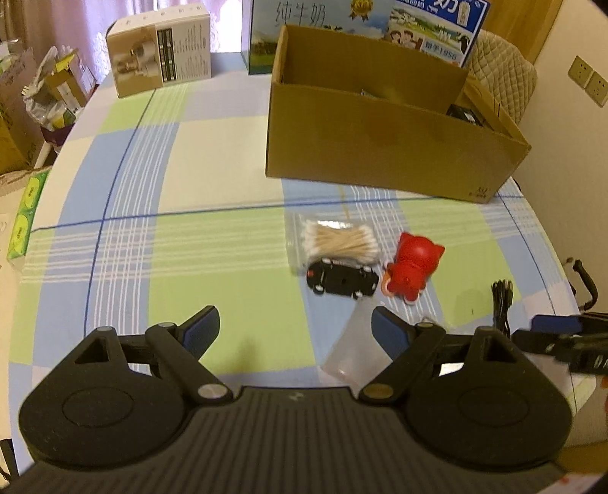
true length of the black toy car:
7 cm.
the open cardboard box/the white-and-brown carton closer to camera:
The open cardboard box.
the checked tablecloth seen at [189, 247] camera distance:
27 cm.
